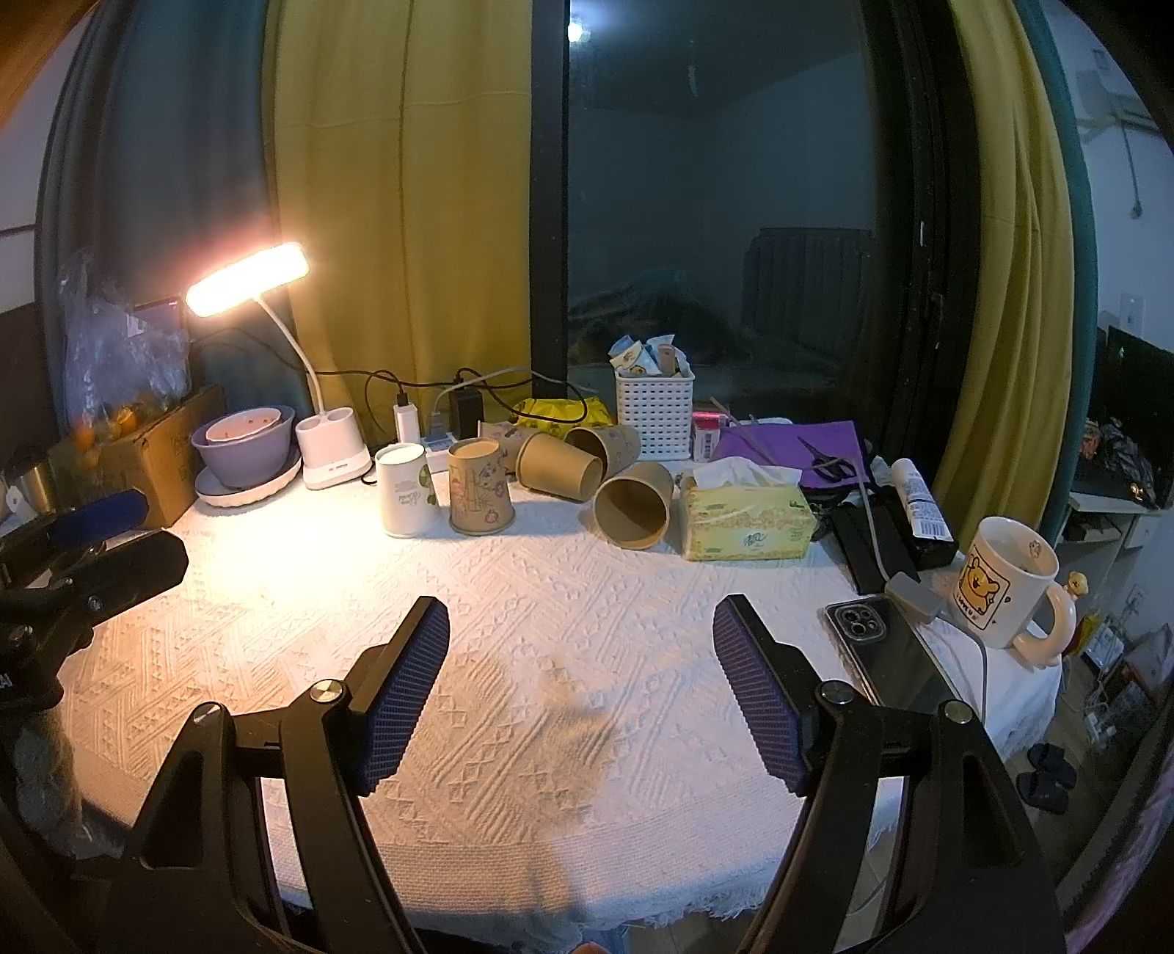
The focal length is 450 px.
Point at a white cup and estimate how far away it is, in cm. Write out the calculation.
Pixel: (409, 508)
Opposite edges: (403, 443), (412, 536)
Apparent span = sqrt((412 - 403)^2 + (536 - 443)^2) = 93 px
Actual span: about 9.7 cm
Distance from the camera = focal length * actual span / apparent span = 450 * 9.7 / 93 = 46.9 cm
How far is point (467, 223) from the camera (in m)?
0.487
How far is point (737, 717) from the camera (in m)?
0.253
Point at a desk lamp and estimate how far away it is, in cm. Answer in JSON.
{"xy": [336, 455], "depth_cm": 56.9}
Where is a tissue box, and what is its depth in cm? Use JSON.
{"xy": [727, 521], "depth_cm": 38.4}
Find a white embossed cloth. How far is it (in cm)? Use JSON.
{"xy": [580, 780], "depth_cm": 22.1}
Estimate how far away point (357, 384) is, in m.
0.574
